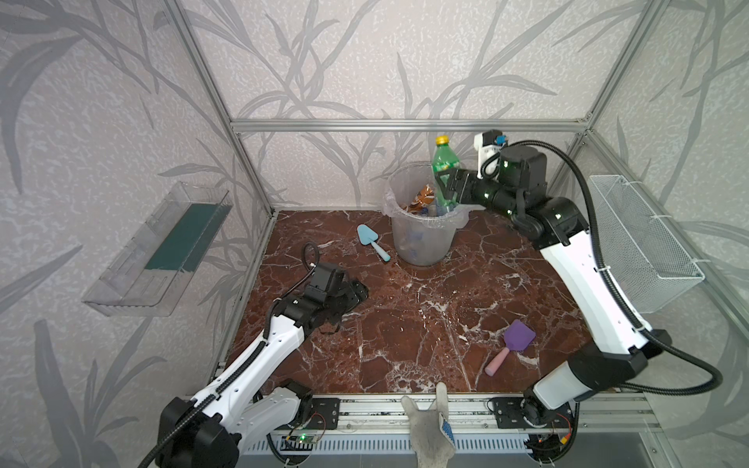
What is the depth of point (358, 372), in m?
0.82
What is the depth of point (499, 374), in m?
0.81
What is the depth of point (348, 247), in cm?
111.8
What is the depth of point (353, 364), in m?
0.84
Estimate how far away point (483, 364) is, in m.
0.84
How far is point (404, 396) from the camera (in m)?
0.79
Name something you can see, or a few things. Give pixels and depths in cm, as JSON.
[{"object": "aluminium front rail", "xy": [362, 411], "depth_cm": 76.8}]
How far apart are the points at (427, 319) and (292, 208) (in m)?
0.76
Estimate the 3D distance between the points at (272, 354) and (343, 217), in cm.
78.8
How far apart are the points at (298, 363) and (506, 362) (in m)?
0.61
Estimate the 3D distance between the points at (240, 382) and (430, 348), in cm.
56.4
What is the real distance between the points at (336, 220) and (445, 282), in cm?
52.1
